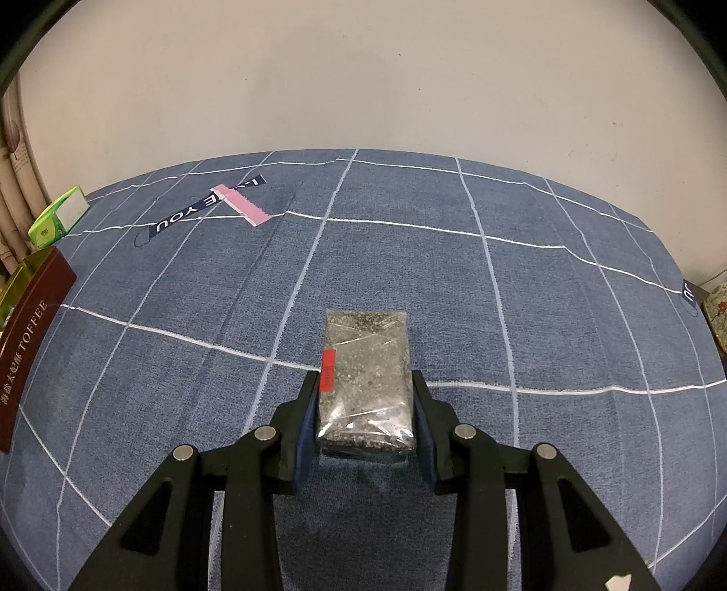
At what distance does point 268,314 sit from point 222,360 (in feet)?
0.125

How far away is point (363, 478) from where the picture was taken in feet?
0.331

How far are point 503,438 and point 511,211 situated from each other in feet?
0.684

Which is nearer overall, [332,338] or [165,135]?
[332,338]

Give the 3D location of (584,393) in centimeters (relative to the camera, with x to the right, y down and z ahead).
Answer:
(12.6, 4.7, 11.7)

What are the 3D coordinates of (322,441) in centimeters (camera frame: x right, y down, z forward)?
(-1.4, 4.6, 9.0)

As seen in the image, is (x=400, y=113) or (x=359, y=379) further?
(x=400, y=113)

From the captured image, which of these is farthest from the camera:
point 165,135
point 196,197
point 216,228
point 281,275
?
point 165,135

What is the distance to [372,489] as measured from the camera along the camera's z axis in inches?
3.84

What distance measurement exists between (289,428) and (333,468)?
0.040 meters

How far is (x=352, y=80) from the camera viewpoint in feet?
0.832

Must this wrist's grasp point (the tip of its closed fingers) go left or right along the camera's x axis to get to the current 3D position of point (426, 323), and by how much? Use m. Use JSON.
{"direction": "right", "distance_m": 0.034}

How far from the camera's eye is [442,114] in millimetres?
269

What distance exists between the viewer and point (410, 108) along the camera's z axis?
0.892 feet

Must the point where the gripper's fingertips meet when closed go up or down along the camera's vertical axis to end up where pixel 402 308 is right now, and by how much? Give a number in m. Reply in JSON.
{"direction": "up", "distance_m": 0.037}

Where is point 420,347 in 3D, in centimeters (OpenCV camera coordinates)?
(3.0, 1.9, 14.1)

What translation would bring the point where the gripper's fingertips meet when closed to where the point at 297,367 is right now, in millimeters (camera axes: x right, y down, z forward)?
(-33, -8, 5)

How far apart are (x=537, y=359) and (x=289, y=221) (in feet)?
0.665

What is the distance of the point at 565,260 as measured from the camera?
7.34 inches

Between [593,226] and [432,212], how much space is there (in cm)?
20.3

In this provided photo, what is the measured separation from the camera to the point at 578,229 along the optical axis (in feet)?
0.714

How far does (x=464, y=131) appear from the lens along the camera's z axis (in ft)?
0.914

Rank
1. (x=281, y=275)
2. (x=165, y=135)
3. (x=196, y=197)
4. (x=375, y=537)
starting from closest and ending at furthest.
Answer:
(x=375, y=537) → (x=281, y=275) → (x=196, y=197) → (x=165, y=135)

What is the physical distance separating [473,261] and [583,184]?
29.3 cm

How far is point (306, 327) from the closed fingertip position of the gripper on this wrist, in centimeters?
4.6

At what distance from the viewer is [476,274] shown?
0.174 m
